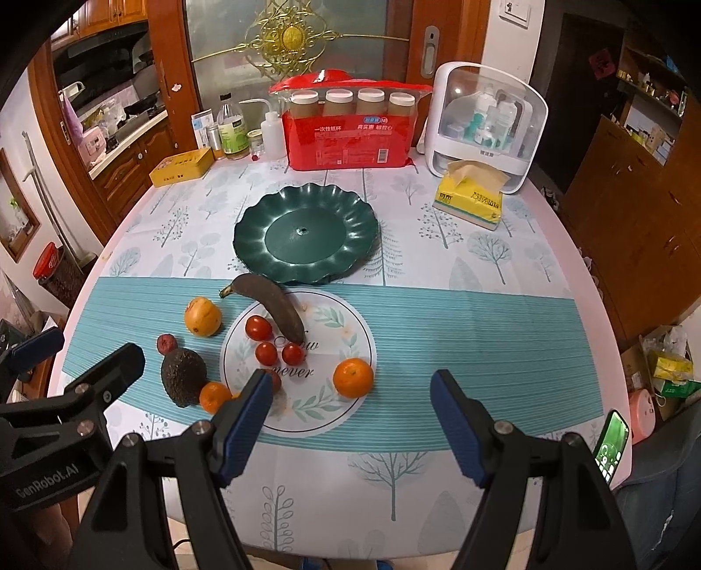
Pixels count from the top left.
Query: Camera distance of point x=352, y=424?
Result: 0.285 m
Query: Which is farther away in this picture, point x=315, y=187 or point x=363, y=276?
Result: point x=315, y=187
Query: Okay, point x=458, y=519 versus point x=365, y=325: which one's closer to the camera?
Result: point x=458, y=519
